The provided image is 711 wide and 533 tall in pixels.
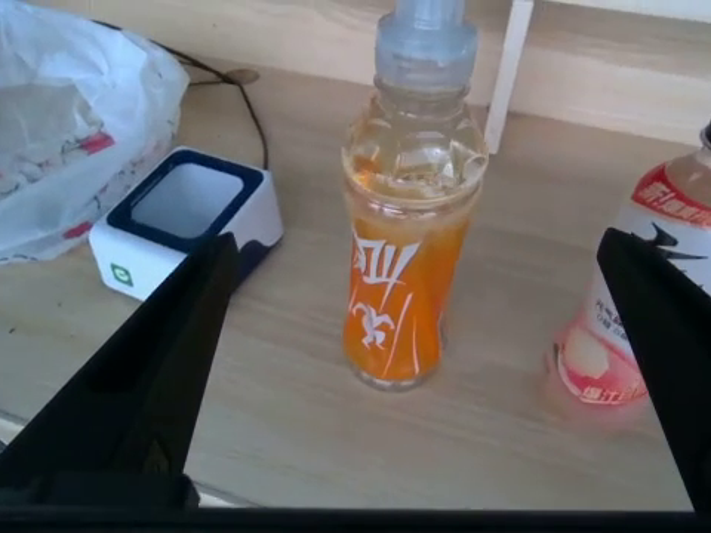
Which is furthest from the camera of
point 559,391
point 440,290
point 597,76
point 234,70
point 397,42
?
point 234,70

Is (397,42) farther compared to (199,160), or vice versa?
(199,160)

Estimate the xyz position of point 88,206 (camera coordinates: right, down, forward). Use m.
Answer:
(-0.222, -0.050, 0.417)

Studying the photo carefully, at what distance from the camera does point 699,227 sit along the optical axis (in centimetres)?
18.6

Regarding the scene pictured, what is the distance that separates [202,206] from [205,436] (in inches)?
6.32

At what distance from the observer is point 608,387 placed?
0.879 feet

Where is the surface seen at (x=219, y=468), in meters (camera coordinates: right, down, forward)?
(-0.083, 0.124, 0.303)

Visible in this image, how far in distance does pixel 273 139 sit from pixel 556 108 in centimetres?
33.4

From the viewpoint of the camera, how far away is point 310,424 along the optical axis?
320mm

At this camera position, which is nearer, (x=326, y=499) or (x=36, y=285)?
(x=326, y=499)

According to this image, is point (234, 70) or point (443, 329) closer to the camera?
point (443, 329)

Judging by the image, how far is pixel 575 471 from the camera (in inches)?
11.65

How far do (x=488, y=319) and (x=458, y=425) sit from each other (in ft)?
0.304

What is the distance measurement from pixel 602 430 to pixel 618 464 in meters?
0.023

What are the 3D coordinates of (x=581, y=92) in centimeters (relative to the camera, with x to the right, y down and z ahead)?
(25.9, -20.0, 54.1)

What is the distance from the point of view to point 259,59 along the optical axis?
0.676 m

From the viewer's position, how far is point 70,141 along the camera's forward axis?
0.550m

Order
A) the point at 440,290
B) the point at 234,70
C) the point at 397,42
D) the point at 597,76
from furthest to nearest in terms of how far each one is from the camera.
1. the point at 234,70
2. the point at 597,76
3. the point at 440,290
4. the point at 397,42

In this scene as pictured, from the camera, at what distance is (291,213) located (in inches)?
18.09

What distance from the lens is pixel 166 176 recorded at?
0.383m

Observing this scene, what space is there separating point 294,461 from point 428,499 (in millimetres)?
86

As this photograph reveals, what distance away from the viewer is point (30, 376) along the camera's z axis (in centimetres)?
34.8
